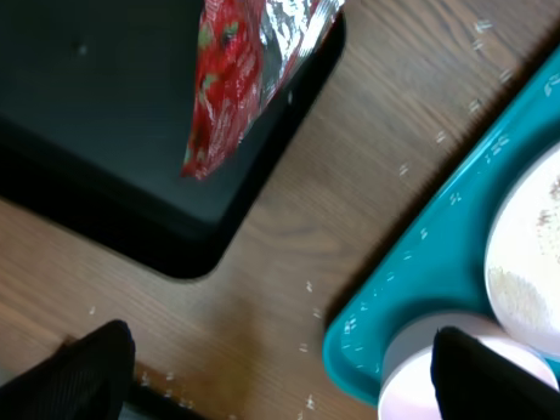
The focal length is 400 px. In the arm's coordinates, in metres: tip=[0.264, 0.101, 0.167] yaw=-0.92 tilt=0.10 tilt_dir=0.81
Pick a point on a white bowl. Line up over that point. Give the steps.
White bowl: at (408, 399)
Where the gripper would land: (288, 160)
Error right in the picture ≈ 0.084 m
Error up in the picture ≈ -0.155 m
Picture right, in the arm's axes = (cos(yaw), sin(yaw)) = (cos(-0.92), sin(-0.92)) = (0.606, -0.796)
Picture up, in the arm's axes = (-sin(yaw), cos(yaw)) = (0.796, 0.606)
Move = error right * picture right + error up * picture up = 0.084 * (0.606, -0.796) + (-0.155) * (0.796, 0.606) = (-0.072, -0.161) m
Target = tip + move = (0.264, 0.101) + (-0.072, -0.161) = (0.192, -0.060) m
Length of the move = sqrt((-0.072)^2 + (-0.161)^2) = 0.176 m
Already lined up (within 0.02 m)? 0.176 >= 0.02, so no
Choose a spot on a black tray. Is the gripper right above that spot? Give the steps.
Black tray: at (44, 111)
Where the gripper would land: (288, 160)
Error right in the picture ≈ -0.155 m
Error up in the picture ≈ 0.031 m
Picture right, in the arm's axes = (cos(yaw), sin(yaw)) = (cos(-0.92), sin(-0.92)) = (0.606, -0.796)
Picture up, in the arm's axes = (-sin(yaw), cos(yaw)) = (0.796, 0.606)
Move = error right * picture right + error up * picture up = -0.155 * (0.606, -0.796) + 0.031 * (0.796, 0.606) = (-0.069, 0.142) m
Target = tip + move = (0.264, 0.101) + (-0.069, 0.142) = (0.195, 0.243) m
Length of the move = sqrt((-0.069)^2 + 0.142^2) = 0.158 m
Lined up (within 0.02 m)? 0.158 >= 0.02, so no
